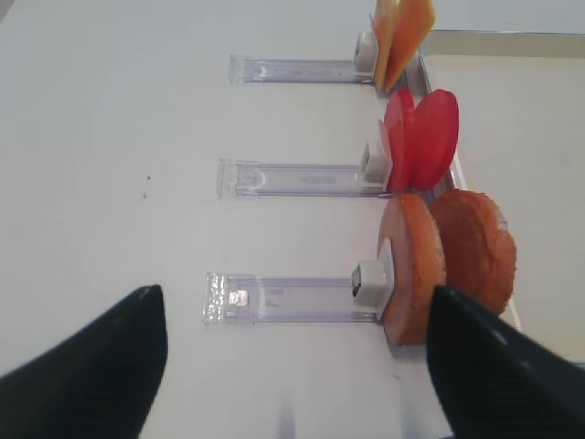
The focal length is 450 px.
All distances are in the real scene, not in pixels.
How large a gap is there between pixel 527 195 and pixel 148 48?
42.1 centimetres

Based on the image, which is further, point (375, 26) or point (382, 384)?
point (375, 26)

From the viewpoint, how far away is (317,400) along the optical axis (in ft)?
0.97

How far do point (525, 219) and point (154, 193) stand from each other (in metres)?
0.32

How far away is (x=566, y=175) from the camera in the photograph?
412 millimetres

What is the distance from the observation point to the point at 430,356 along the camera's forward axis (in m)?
0.12

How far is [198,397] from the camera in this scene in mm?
295

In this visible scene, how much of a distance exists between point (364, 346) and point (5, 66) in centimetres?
46.7

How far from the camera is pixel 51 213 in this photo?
37.5 centimetres

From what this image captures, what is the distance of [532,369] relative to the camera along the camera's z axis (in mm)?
77

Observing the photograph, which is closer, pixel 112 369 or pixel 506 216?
pixel 112 369

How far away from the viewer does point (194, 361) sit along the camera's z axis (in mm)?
309

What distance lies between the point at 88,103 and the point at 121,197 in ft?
0.42

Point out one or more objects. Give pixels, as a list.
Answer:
- golden-brown round bun halves (446, 265)

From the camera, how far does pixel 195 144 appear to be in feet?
1.39

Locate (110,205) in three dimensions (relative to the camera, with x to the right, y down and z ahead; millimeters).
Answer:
(-156, 5, 382)

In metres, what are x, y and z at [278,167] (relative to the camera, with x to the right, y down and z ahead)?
(-0.014, -0.029, 0.411)

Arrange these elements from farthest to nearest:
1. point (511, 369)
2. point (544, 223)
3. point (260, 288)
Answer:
1. point (544, 223)
2. point (260, 288)
3. point (511, 369)
